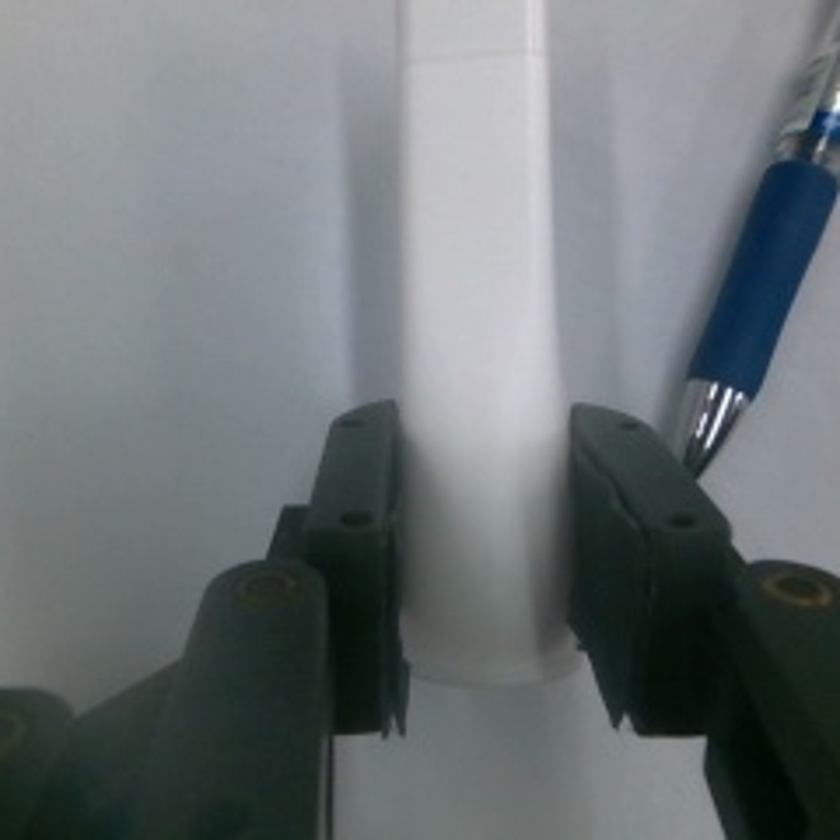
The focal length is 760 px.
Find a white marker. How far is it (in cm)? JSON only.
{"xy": [474, 264], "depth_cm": 9.0}
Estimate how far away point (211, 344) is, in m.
0.12
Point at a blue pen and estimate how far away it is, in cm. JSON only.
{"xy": [775, 264], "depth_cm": 11.9}
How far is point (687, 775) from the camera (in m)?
0.12
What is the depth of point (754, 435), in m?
0.13
